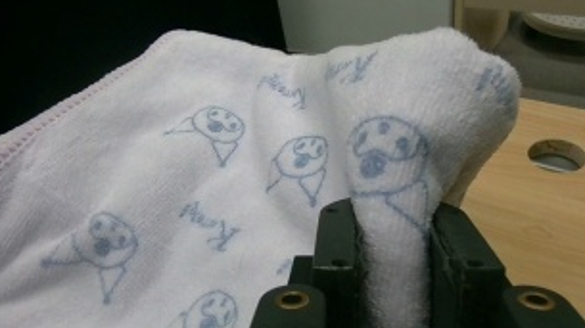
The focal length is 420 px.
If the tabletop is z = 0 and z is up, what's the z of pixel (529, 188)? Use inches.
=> 0.0 in.
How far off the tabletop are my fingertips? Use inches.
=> 6.7 in.
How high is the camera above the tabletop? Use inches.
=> 9.9 in.
